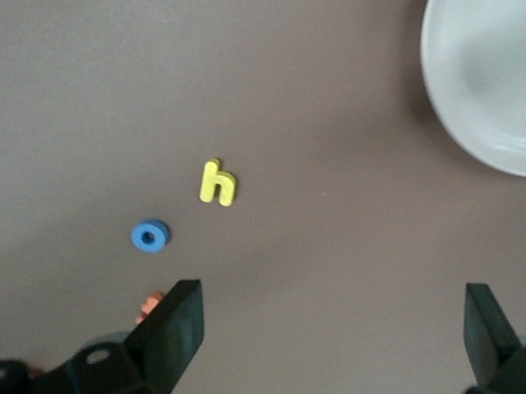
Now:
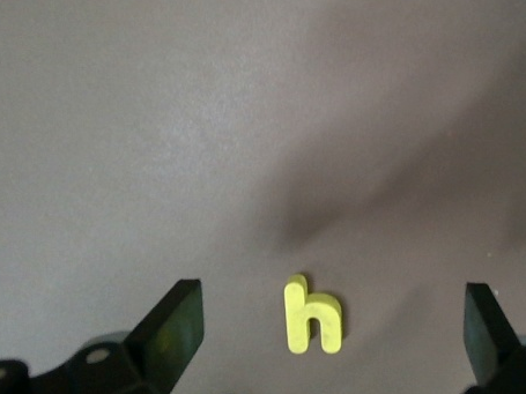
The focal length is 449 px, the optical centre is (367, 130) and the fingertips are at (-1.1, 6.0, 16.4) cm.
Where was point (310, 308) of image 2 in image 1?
[218, 178]
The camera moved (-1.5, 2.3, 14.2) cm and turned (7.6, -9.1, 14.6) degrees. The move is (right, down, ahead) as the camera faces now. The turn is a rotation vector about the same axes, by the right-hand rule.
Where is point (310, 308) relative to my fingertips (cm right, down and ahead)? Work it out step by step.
Match in image 1: (218, 178)
Lens distortion: small
Without the rotation = (218, 178) rotated by (-7.6, 9.1, -14.6) degrees = (314, 263)
Parallax in y = 263 − 308 = -45 px
Pixels from centre = 263 − 130 = 133 px
Depth = (focal length × move down − pixels from centre × move ahead) ÷ parallax = (449 × 2.3 − 133 × 14.2) ÷ (-45) = (1032.7 − 1888.6) ÷ (-45) = -855.9 ÷ (-45) = 19.0 cm
Right of the camera = (x − centre x) × depth ÷ focal length = (310 − 367) × 19.0 ÷ 449 = -2.4 cm
Down from the camera = (y − centre y) × depth ÷ focal length = (308 − 130) × 19.0 ÷ 449 = 7.5 cm
Offset = (right, down, depth) − fingertips = (-2.4, 7.5, 19.0) − (-1.1, 6.0, 16.4) = (-1.3, 1.5, 2.6) cm
Between the fingers? no
